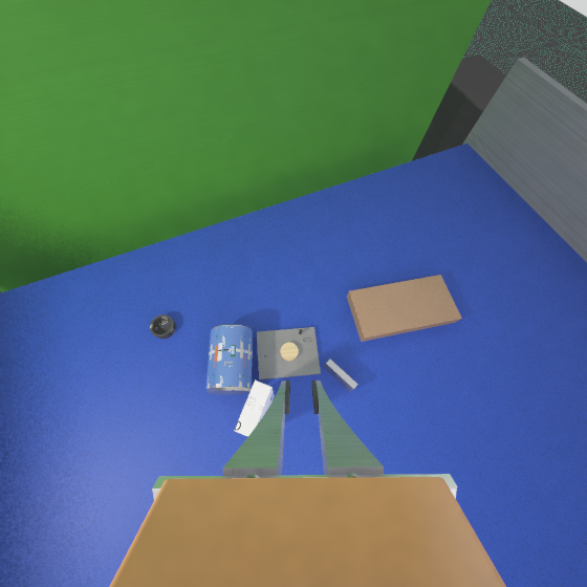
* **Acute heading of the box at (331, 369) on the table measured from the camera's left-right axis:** 43 deg
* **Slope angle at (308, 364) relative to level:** 0 deg
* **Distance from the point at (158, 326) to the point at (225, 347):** 174 mm
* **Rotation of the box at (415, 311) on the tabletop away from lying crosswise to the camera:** 12 deg
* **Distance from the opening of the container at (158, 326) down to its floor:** 16 mm
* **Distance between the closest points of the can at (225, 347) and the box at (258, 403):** 13 mm
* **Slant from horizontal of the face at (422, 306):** 0 deg
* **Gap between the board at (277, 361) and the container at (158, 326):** 156 mm
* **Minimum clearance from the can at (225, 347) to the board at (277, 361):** 15 mm
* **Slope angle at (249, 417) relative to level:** 0 deg
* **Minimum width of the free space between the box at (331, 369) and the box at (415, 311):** 76 mm
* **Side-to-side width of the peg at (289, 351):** 33 mm
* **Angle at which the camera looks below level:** 65 deg
